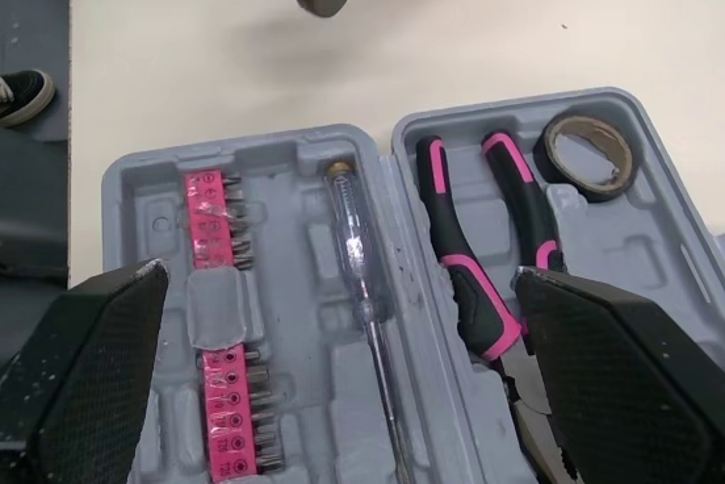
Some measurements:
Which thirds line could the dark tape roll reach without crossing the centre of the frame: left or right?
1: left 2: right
2
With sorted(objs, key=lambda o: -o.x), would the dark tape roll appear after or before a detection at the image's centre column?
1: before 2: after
1
